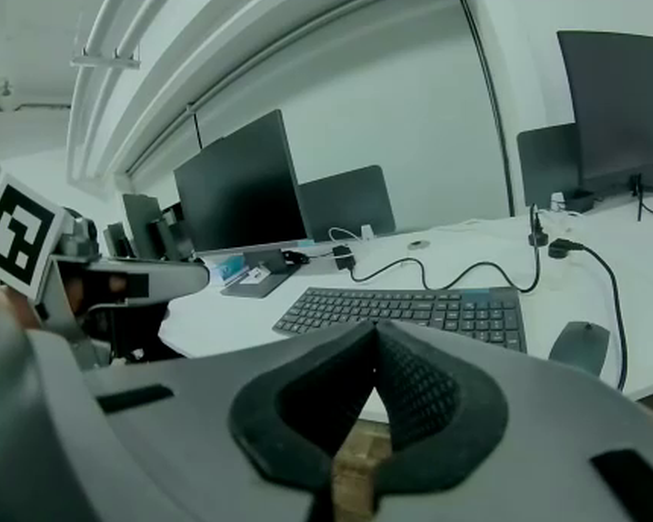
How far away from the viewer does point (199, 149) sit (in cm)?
148.5

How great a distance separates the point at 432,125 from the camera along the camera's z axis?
0.723 meters

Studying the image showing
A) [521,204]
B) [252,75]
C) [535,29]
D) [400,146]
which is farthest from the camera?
[252,75]

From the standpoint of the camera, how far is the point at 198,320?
2.030 feet

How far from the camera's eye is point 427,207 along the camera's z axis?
88.4 centimetres

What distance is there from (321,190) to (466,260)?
543 mm

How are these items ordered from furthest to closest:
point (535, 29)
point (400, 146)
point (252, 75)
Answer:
point (252, 75), point (400, 146), point (535, 29)

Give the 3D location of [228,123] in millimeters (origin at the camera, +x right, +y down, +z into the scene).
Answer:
(-640, -802, 1243)

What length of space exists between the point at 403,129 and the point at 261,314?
82.7cm

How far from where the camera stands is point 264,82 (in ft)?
3.286

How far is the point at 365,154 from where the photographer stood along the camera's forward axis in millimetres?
916

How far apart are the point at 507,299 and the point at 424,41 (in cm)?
96.1

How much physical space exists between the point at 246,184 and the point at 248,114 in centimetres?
87.6

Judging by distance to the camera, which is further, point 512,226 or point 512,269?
point 512,226

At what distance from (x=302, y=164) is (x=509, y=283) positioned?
103.5cm

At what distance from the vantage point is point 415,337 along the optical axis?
0.088 m

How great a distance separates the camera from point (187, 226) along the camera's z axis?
0.809m

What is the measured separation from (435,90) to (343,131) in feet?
1.418

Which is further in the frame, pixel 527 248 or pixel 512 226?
pixel 512 226

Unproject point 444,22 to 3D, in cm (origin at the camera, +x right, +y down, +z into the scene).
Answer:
(40.4, -90.1, 49.8)

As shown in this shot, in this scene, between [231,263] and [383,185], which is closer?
[383,185]

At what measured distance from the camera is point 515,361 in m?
0.059

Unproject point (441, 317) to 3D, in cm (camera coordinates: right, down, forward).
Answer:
(16.0, 8.8, 30.7)
